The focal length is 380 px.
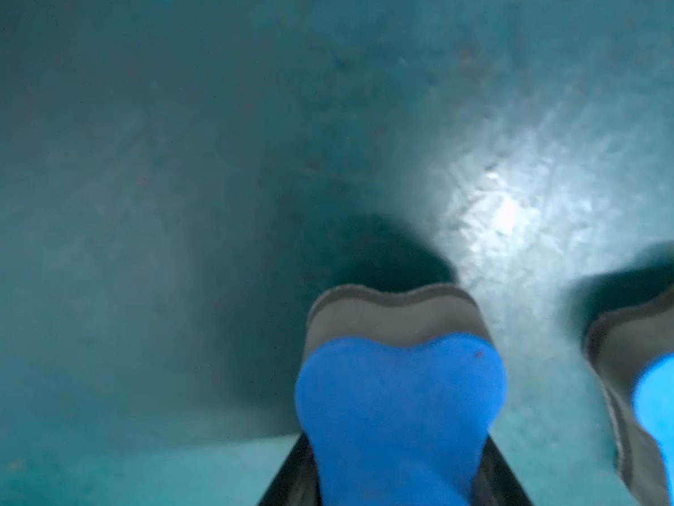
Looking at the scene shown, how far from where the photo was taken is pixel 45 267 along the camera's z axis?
0.294 feet

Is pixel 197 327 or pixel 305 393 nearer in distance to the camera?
pixel 305 393

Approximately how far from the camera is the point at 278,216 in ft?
0.268

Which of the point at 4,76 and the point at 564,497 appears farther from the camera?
the point at 564,497

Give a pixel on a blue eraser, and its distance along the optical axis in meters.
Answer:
[399,420], 0.072 meters

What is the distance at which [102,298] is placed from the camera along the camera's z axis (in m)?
0.092

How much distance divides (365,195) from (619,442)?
0.103 metres

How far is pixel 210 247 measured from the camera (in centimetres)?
8.6

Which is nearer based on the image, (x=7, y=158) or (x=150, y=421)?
(x=7, y=158)

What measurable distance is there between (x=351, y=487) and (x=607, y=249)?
7.5 cm

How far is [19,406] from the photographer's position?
4.19 inches

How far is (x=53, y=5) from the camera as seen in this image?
0.225 feet

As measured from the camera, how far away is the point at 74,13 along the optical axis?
0.069 meters

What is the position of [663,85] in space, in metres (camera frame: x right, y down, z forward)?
(0.065, -0.031, 0.065)

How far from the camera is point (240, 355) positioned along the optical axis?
0.098 metres

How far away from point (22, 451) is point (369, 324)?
99 mm

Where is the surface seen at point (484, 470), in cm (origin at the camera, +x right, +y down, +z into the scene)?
(3.0, 4.0, 7.4)
